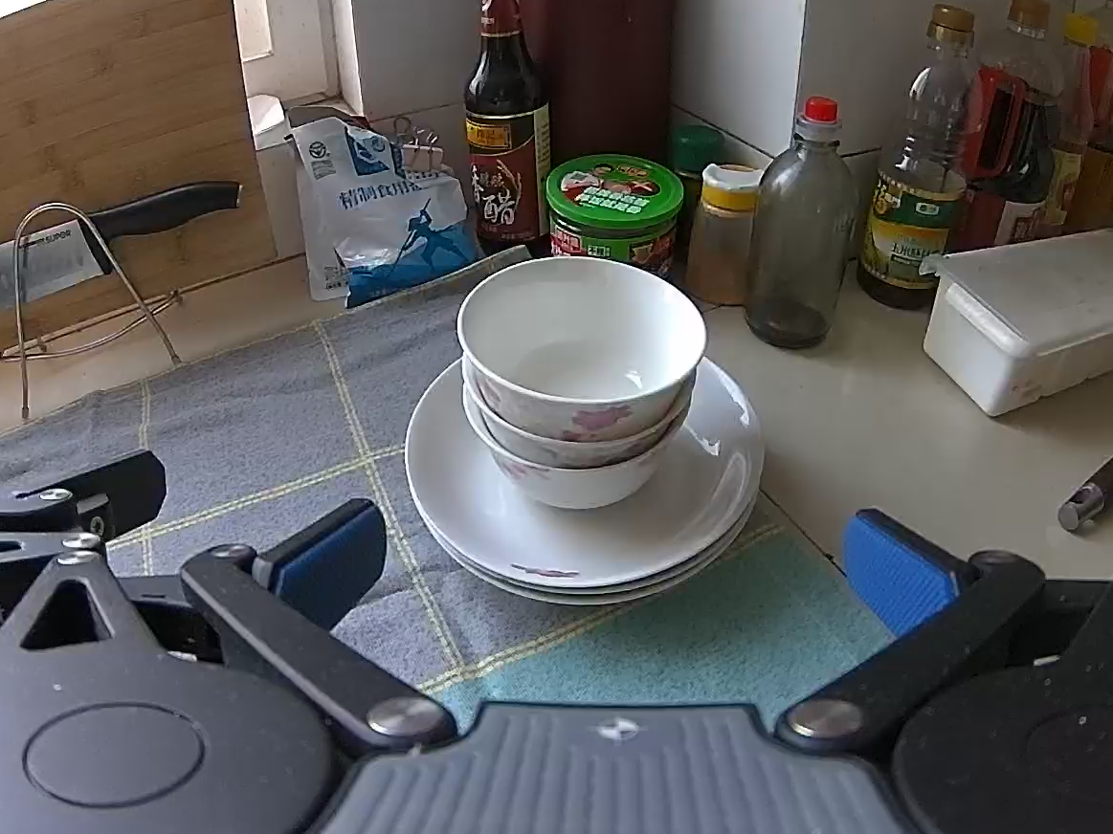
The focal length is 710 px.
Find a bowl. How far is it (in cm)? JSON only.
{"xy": [581, 348], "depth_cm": 36.8}
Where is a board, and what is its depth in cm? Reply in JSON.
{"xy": [107, 94], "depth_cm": 41.6}
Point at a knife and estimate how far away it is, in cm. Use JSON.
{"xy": [49, 266], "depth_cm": 40.9}
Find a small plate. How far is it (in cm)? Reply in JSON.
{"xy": [702, 486], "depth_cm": 36.6}
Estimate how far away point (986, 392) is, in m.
0.444
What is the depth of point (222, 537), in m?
0.356
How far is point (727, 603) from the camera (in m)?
0.335
